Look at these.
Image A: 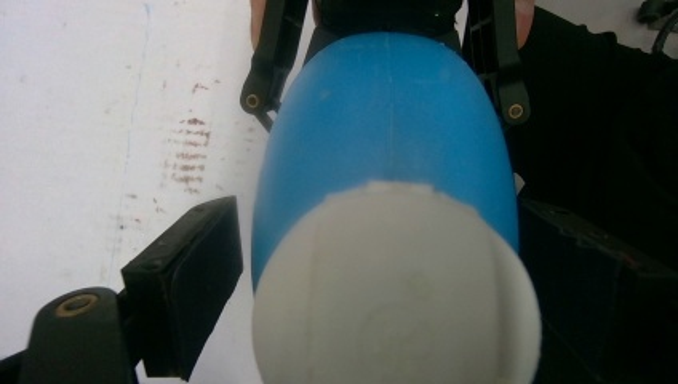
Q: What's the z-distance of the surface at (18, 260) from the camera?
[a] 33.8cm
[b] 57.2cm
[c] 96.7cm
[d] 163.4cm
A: [a] 33.8cm
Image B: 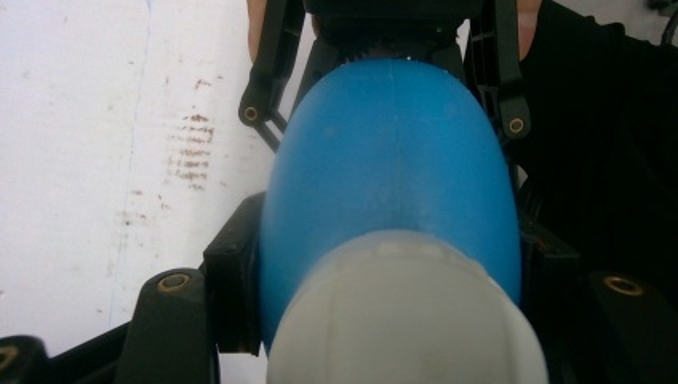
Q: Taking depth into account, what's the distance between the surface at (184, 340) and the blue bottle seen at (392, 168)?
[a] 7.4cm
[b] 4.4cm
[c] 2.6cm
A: [b] 4.4cm
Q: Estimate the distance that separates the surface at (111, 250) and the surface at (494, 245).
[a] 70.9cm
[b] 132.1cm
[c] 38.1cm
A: [c] 38.1cm
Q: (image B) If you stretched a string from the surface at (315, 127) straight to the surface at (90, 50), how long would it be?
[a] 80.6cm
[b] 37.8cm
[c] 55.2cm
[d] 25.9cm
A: [b] 37.8cm
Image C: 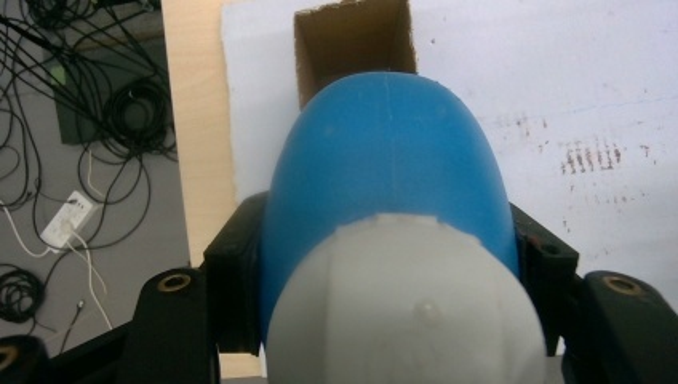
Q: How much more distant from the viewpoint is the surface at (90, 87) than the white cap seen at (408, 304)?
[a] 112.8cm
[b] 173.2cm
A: [a] 112.8cm
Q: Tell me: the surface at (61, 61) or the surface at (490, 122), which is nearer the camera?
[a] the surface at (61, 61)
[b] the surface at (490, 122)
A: [b] the surface at (490, 122)
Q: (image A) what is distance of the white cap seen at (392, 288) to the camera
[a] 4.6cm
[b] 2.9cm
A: [a] 4.6cm
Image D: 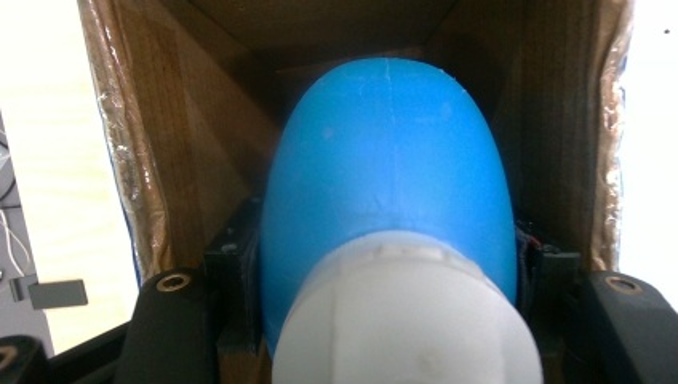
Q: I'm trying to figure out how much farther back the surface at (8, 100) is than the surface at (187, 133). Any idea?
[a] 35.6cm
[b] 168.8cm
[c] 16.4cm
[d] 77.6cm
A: [c] 16.4cm
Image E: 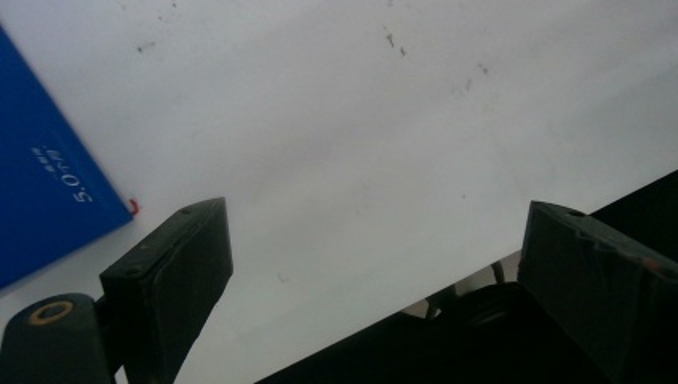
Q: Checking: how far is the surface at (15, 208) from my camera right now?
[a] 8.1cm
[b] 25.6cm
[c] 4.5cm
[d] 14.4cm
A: [d] 14.4cm
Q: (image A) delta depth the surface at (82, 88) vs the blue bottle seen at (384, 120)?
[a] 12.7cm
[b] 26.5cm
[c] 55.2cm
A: [b] 26.5cm
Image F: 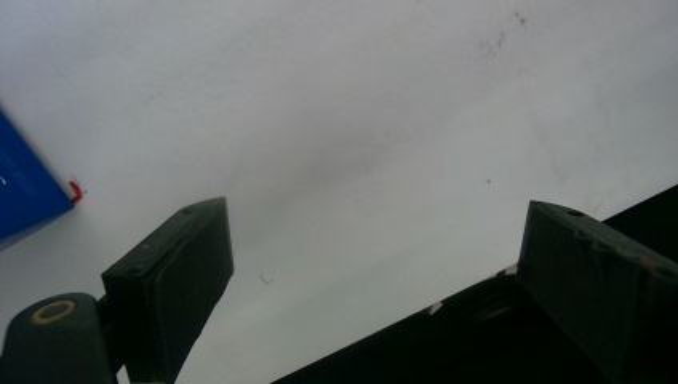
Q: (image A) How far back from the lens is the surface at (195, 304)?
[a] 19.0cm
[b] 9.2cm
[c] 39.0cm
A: [b] 9.2cm
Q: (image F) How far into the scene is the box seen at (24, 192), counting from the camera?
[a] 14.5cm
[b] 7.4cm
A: [a] 14.5cm
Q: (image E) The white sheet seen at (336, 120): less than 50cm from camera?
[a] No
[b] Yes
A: [b] Yes
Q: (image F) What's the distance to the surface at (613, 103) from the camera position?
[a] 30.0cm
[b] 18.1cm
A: [b] 18.1cm
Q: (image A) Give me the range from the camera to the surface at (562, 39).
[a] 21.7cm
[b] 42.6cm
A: [b] 42.6cm
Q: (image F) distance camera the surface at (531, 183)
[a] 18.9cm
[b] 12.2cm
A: [a] 18.9cm
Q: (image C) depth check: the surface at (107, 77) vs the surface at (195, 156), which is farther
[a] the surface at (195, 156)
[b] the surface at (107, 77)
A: [b] the surface at (107, 77)
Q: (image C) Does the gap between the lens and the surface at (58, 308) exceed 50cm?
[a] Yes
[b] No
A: [a] Yes
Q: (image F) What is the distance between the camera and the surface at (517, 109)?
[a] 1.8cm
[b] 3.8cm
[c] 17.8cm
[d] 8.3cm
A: [c] 17.8cm
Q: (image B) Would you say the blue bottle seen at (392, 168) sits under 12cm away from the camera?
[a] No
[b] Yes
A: [b] Yes
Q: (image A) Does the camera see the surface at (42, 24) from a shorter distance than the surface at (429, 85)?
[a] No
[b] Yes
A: [a] No
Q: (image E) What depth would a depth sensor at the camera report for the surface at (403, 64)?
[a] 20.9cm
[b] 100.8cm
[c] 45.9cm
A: [a] 20.9cm
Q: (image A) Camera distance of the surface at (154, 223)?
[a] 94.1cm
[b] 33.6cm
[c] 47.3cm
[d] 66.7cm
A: [b] 33.6cm
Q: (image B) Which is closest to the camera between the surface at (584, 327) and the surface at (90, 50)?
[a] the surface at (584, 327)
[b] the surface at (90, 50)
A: [a] the surface at (584, 327)
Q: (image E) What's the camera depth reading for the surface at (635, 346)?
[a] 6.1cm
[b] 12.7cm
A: [a] 6.1cm
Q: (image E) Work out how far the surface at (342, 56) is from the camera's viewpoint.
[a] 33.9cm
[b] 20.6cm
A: [b] 20.6cm
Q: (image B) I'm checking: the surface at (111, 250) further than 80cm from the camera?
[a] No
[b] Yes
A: [a] No
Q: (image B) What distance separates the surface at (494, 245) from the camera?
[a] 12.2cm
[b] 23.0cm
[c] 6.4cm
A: [c] 6.4cm
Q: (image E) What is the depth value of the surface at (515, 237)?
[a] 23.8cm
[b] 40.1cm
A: [a] 23.8cm
